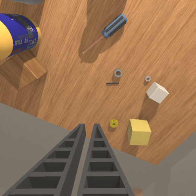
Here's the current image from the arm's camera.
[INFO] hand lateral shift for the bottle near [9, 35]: 14 cm to the left.
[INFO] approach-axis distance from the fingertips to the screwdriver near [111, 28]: 25 cm.
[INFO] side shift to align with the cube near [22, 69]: 17 cm to the left.
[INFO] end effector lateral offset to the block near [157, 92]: 13 cm to the right.
